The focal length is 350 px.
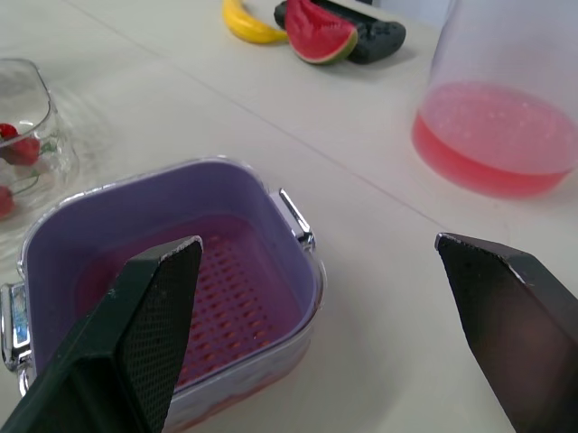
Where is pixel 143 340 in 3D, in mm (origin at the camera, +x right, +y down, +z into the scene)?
(-26, 21, 62)

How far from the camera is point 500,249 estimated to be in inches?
3.05

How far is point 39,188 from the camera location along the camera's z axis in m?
0.330

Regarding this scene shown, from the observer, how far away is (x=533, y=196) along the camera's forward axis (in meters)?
0.337

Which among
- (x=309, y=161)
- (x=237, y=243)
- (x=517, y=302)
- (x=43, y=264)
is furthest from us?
(x=309, y=161)

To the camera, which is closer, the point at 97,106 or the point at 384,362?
the point at 384,362

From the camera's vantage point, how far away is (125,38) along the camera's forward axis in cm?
53.9

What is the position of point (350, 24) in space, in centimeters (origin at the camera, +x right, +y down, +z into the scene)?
(7.6, -24.2, 44.1)

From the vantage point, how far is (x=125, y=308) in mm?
61

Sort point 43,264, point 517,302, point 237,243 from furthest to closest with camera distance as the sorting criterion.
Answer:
point 237,243 > point 43,264 > point 517,302

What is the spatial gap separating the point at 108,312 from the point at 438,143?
0.345 m

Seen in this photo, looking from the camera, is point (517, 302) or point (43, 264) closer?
point (517, 302)

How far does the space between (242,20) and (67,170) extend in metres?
0.354

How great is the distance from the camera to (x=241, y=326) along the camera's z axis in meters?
0.236

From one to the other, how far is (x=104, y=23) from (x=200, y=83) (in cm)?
25.2

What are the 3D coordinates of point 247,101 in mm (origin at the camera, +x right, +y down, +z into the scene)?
(-53, -144, 438)

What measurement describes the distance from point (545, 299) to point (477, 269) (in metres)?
0.019

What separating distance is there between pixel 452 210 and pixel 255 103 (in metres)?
0.260

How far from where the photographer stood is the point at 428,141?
13.89 inches

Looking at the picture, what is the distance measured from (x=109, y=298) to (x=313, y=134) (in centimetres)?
35.8

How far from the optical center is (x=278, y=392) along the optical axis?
0.213 meters

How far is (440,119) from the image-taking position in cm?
33.2

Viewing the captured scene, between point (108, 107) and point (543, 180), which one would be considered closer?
point (543, 180)
